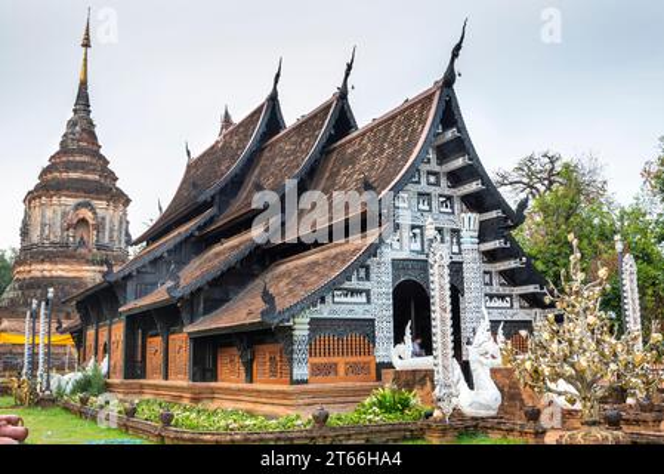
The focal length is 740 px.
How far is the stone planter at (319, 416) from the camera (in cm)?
1143.0
